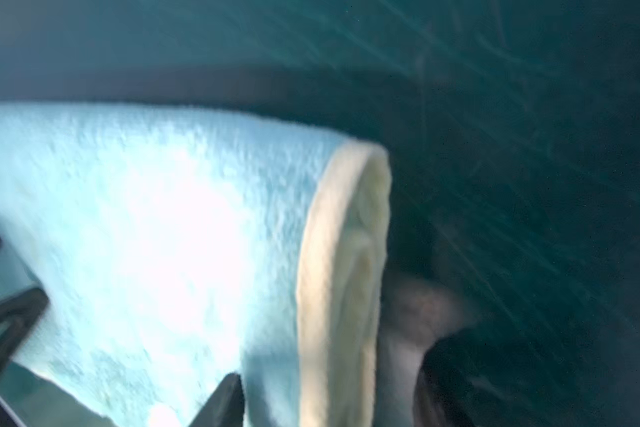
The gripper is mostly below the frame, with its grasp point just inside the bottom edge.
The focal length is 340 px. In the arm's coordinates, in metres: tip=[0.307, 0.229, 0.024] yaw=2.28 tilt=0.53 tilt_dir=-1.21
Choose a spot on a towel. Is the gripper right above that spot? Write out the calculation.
Towel: at (194, 229)
Where the gripper would land: (318, 394)
Error right in the image ≈ -0.036 m
Error up in the image ≈ 0.040 m
Image right, in the arm's axes = (cos(yaw), sin(yaw)) = (cos(2.28), sin(2.28)) = (-0.651, 0.759)
Image up, in the arm's axes = (-sin(yaw), cos(yaw)) = (-0.759, -0.651)
Move = error right × image right + error up × image up = -0.036 × (-0.651, 0.759) + 0.040 × (-0.759, -0.651) = (-0.007, -0.053) m
Goal = tip + move = (0.307, 0.229) + (-0.007, -0.053) = (0.300, 0.176) m
Distance to move = √((-0.007)² + (-0.053)²) = 0.053 m
Lined up (within 0.02 m)? 0.053 ≥ 0.02, so no
